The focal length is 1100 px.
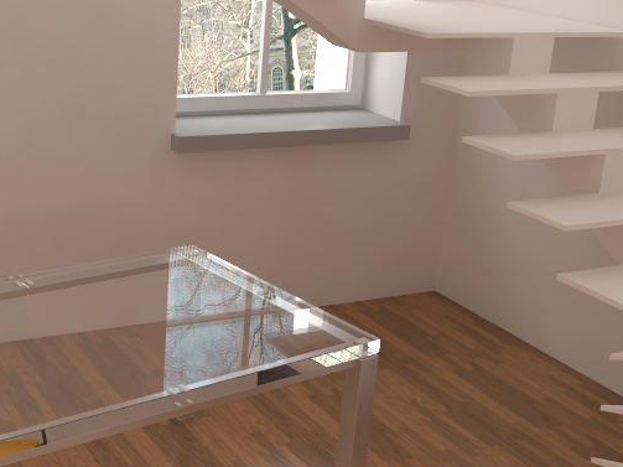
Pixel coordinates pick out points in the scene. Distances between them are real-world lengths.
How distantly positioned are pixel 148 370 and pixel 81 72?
2044mm

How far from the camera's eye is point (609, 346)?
5246 millimetres

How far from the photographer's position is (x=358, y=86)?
19.9 ft

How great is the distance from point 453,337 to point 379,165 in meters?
0.99

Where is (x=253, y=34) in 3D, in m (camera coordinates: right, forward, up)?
(-0.41, 7.63, 1.38)

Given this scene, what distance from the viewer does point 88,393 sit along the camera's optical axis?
309 centimetres

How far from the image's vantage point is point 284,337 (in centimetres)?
360

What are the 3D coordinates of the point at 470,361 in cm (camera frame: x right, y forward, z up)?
(77, 544, -63)

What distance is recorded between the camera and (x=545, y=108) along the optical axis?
451 centimetres

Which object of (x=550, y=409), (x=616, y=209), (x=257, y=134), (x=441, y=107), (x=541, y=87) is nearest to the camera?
(x=616, y=209)

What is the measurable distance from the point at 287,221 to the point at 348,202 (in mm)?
372

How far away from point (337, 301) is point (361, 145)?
0.87 m

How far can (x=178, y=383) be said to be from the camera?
3202 mm

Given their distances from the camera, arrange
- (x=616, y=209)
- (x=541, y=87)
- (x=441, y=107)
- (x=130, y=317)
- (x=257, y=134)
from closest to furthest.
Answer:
(x=130, y=317)
(x=616, y=209)
(x=541, y=87)
(x=257, y=134)
(x=441, y=107)

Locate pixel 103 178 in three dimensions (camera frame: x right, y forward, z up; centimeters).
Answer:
(-97, 509, 25)

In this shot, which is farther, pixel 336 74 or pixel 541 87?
pixel 336 74

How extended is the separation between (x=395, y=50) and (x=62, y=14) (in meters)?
1.47

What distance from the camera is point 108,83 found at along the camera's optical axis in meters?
4.96

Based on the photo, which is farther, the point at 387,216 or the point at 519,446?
the point at 387,216

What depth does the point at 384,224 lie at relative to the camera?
6026 millimetres

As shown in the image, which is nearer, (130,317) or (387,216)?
(130,317)

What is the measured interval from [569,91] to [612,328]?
1.31 metres

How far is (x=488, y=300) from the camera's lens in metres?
5.97
